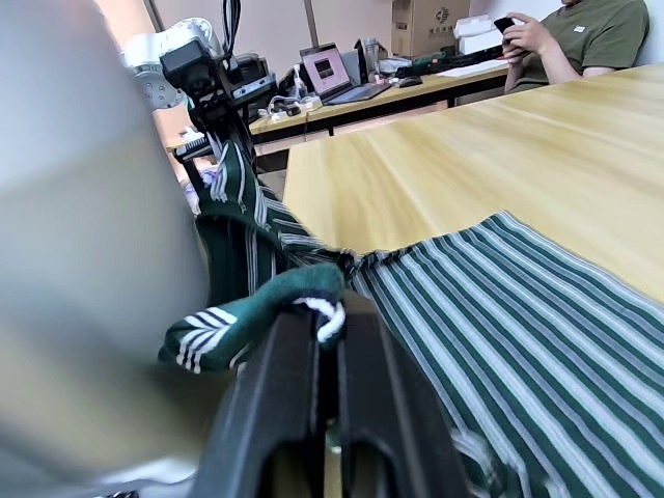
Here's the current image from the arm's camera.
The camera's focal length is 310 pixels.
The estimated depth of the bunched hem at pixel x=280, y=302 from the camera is 8 cm.
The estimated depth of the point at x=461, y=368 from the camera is 25 cm.
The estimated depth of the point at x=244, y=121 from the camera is 30 cm.
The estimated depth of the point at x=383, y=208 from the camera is 50 cm.
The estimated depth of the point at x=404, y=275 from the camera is 36 cm.
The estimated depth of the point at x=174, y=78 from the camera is 26 cm.
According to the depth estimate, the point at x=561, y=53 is 93 cm from the camera.
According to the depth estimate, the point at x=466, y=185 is 50 cm from the camera.
